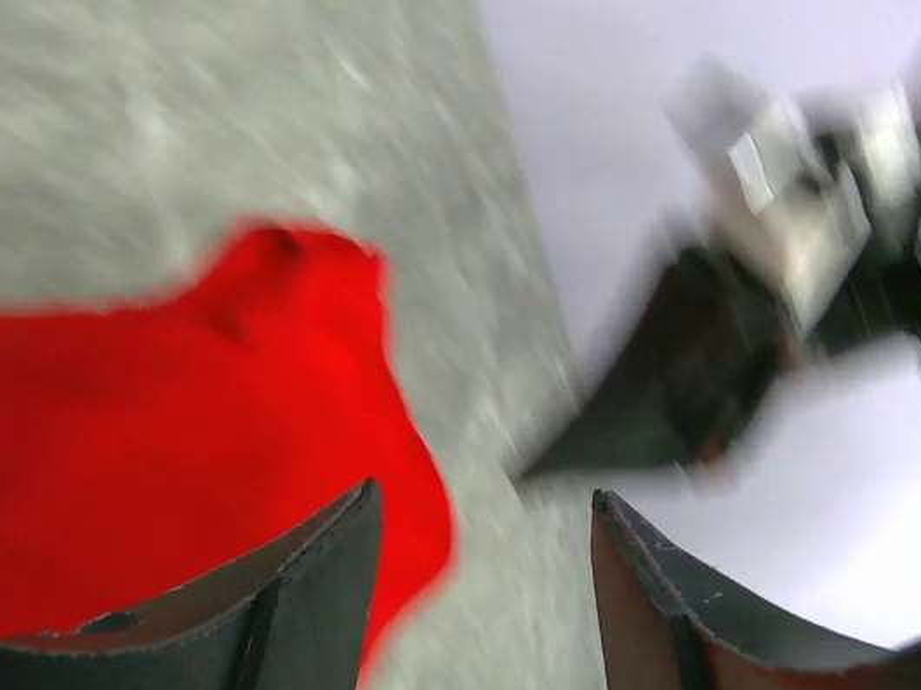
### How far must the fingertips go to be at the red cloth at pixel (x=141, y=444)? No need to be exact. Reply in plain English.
14 cm.

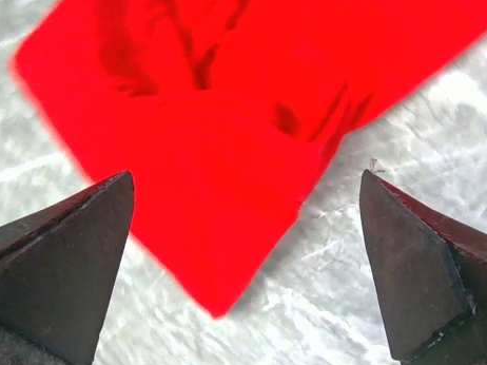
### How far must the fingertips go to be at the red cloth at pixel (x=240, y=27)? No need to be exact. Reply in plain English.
15 cm.

